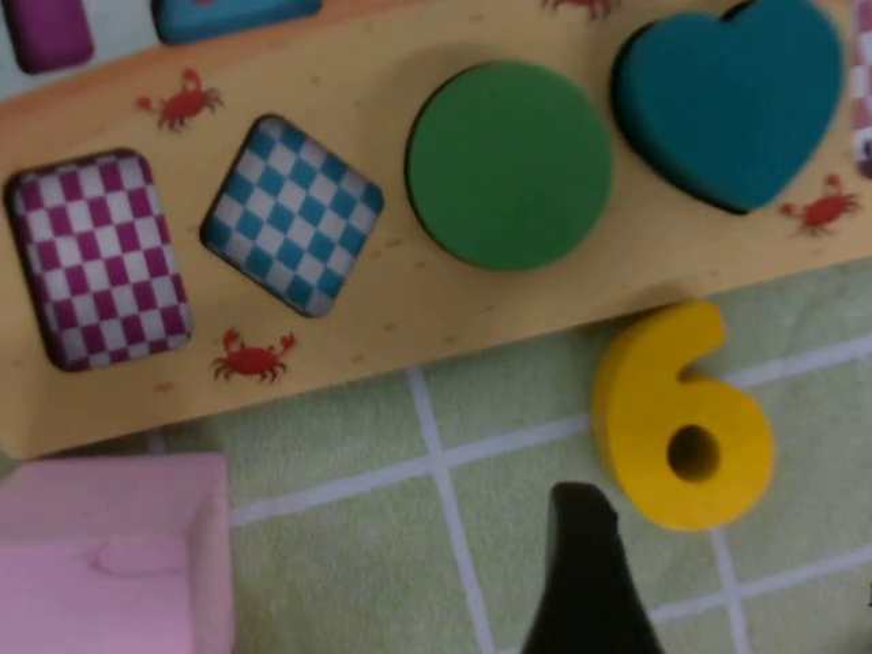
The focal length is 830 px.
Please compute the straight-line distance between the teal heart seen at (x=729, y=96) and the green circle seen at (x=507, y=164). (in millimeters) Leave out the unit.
41

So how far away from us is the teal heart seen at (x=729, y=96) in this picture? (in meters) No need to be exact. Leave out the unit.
0.14

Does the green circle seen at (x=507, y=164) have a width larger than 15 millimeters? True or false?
True

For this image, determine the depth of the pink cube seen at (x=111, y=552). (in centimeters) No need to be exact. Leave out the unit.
12

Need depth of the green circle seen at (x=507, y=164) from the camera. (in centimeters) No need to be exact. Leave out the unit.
14

